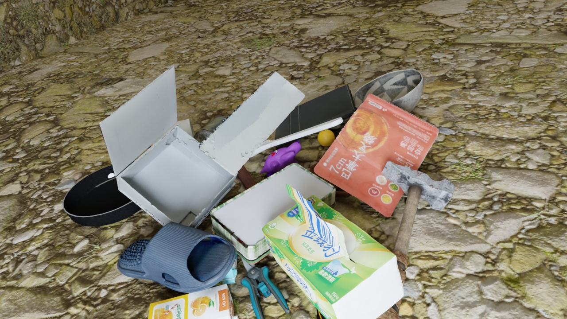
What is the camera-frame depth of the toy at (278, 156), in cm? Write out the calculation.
Edges: (262, 169), (301, 148)
Physical size parallel to the image plane ≈ 9.6 cm
Size in the image = √((301 − 262)² + (169 − 148)²) = 44 px
Focal length ≈ 410 px
Distance from the camera = focal length × physical size ÷ size in the image = 410 × 9.6 ÷ 44 = 89.5 cm
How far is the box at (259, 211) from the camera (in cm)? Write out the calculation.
Edges: (229, 241), (315, 174)
Physical size parallel to the image plane ≈ 18.9 cm
Size in the image = √((315 − 229)² + (241 − 174)²) = 109 px
Distance from the camera = focal length × physical size ÷ size in the image = 410 × 18.9 ÷ 109 = 71.1 cm
